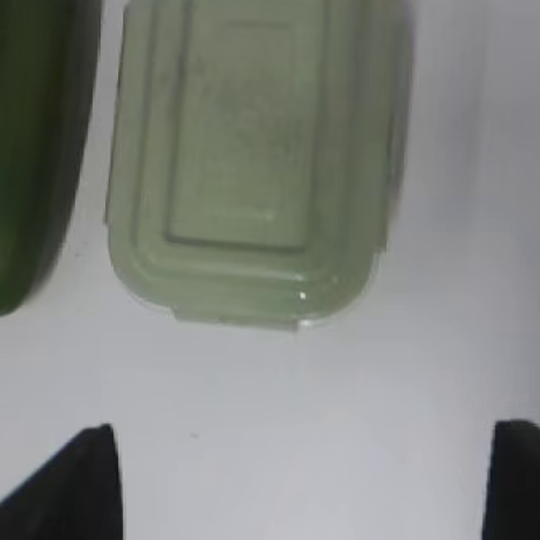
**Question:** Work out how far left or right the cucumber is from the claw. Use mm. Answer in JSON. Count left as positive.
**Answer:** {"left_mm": 107}

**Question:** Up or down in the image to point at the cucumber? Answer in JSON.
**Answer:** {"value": "up"}

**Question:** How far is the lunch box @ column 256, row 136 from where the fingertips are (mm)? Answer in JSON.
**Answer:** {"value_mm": 184}

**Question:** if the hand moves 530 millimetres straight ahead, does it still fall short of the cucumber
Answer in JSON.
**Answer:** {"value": false}

